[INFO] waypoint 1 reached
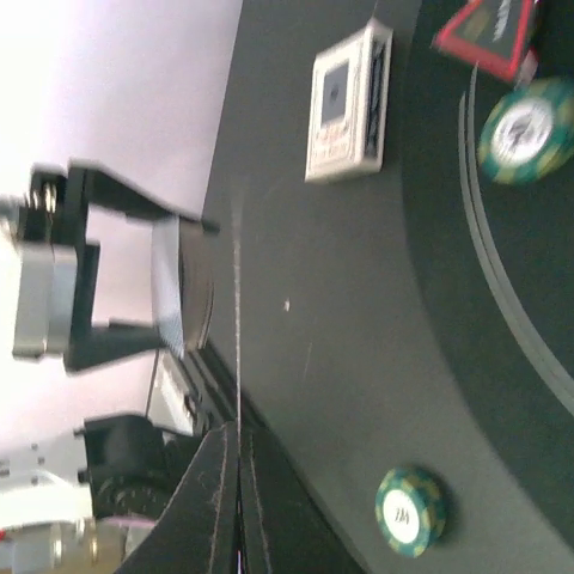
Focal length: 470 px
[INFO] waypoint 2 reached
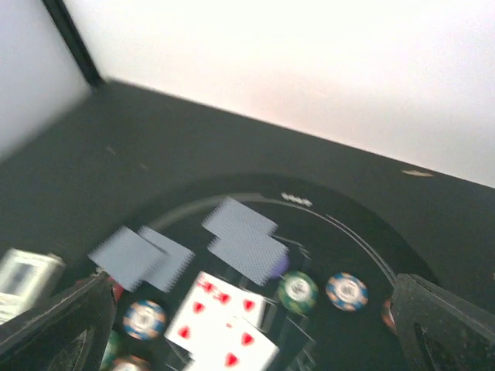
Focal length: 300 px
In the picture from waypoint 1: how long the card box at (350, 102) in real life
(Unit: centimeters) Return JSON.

{"value_cm": 9}

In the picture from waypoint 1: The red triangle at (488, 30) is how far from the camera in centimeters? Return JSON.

{"value_cm": 23}

